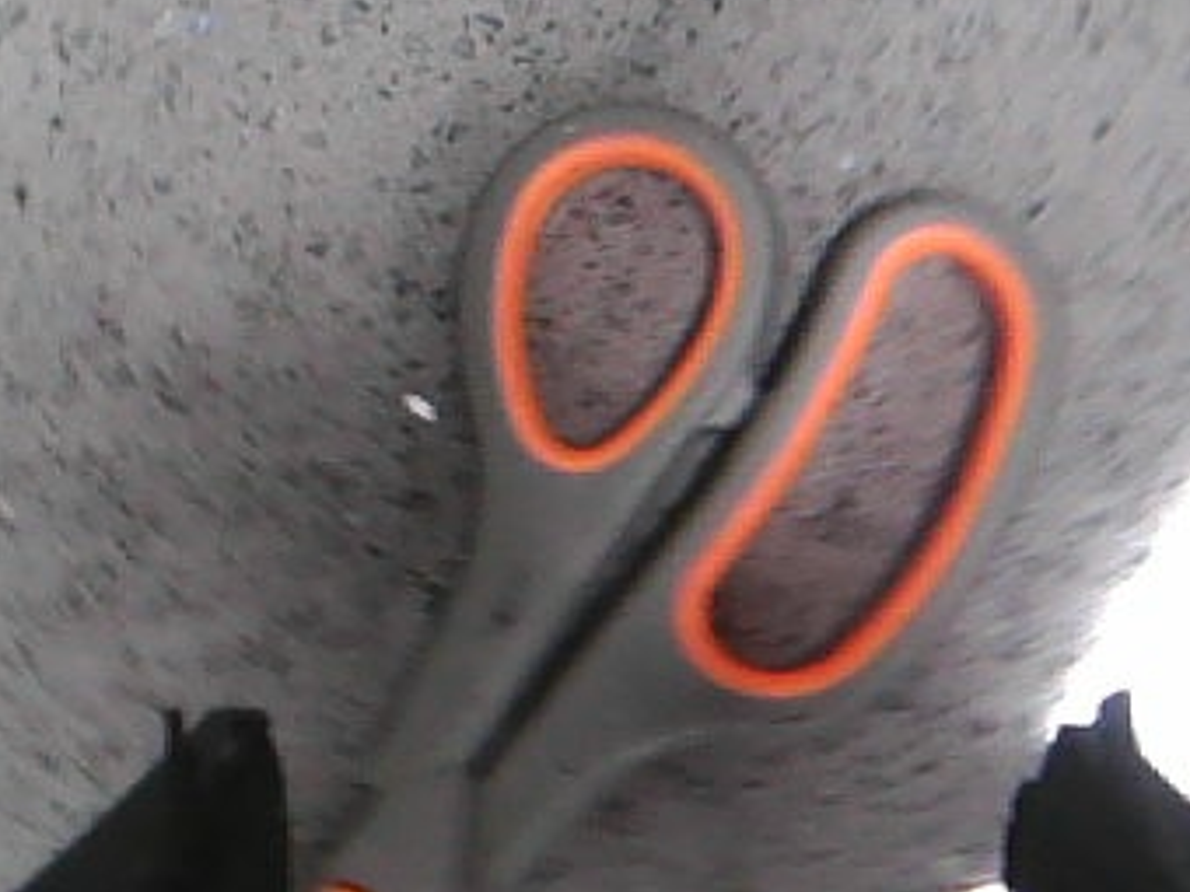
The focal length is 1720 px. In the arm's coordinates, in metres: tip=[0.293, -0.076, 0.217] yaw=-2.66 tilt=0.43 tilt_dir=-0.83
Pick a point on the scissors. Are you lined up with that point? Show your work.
Scissors: pixel (575, 662)
Where the gripper would land: (727, 664)
Gap right in the picture ~ -0.018 m
Gap up in the picture ~ -0.001 m
Picture right, in the arm's axes = (cos(yaw), sin(yaw)) = (cos(-2.66), sin(-2.66)) = (-0.886, -0.463)
Picture up, in the arm's axes = (-sin(yaw), cos(yaw)) = (0.463, -0.886)
Move = gap right * picture right + gap up * picture up = -0.018 * (-0.886, -0.463) + (-0.001) * (0.463, -0.886) = (0.015, 0.009) m
New position = tip + move = (0.293, -0.076) + (0.015, 0.009) = (0.308, -0.067) m
Length of the move = sqrt(0.015**2 + 0.009**2) = 0.017 m
Lined up (within 0.02 m)? 0.017 < 0.02, so yes
